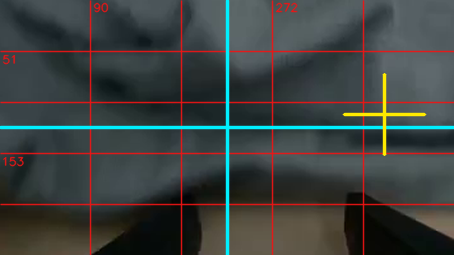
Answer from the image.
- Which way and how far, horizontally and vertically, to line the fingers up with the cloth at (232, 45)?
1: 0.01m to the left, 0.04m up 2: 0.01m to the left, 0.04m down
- 1
